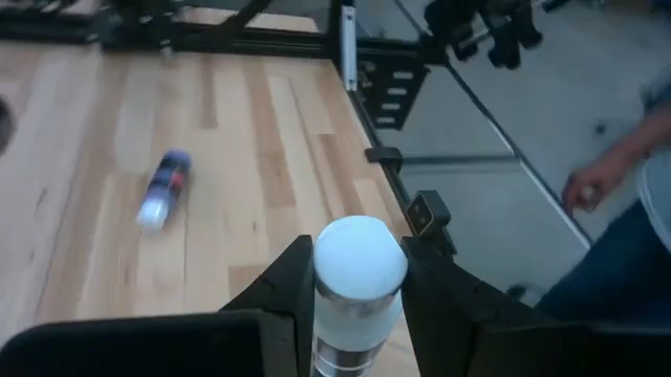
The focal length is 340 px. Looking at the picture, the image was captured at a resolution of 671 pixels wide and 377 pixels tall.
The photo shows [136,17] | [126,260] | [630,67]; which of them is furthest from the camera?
[630,67]

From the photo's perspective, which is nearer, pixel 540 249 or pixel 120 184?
pixel 120 184

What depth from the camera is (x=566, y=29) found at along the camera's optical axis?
372.7 centimetres

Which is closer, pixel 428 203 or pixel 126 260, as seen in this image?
pixel 126 260

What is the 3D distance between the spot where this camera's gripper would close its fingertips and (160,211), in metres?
0.320

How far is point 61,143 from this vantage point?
42.1cm

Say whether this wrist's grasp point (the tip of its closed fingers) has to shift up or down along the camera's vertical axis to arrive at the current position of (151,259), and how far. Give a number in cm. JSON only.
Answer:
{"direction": "down", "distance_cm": 5.1}

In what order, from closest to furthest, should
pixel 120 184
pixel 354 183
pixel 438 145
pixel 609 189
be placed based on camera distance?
pixel 120 184 < pixel 354 183 < pixel 609 189 < pixel 438 145

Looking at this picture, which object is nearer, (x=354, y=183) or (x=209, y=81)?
(x=354, y=183)

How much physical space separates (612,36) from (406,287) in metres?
5.265

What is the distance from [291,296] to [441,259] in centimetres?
4.3

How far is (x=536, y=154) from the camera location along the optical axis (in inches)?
81.59

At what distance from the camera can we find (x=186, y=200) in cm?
40.7

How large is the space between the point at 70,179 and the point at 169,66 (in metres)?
0.267

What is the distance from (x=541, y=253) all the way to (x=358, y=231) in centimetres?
174.2

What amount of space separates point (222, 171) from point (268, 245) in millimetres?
128

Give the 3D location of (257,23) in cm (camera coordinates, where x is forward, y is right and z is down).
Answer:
(69.7, -16.5, -34.8)

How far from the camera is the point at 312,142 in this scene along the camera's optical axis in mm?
519

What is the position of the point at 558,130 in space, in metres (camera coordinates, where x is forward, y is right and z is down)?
(2.316, 1.517, -0.425)

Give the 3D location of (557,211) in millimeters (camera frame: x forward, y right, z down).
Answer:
(1770, 1153, 100)

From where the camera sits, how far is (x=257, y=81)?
594 mm

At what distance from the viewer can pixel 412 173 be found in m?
1.735

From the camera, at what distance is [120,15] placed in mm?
542

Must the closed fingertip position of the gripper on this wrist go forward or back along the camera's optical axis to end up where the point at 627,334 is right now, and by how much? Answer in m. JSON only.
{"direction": "back", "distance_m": 0.074}

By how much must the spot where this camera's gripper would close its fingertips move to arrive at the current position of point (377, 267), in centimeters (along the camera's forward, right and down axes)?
(-1.6, 0.1, 0.2)

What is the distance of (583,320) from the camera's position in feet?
2.745

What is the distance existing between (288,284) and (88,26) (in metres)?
0.710
